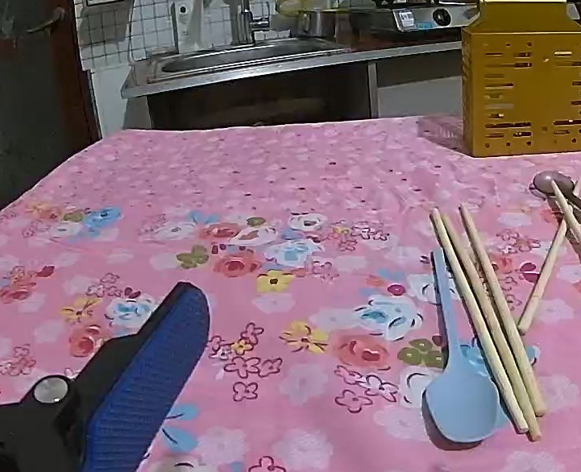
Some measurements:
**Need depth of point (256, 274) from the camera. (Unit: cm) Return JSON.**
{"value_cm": 34.4}

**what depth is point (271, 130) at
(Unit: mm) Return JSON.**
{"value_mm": 636}

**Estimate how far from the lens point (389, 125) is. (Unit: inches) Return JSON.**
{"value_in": 23.5}

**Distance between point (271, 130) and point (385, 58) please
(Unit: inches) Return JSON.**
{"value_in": 27.6}

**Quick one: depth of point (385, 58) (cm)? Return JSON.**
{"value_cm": 120.1}

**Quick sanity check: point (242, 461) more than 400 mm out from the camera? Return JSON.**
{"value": false}

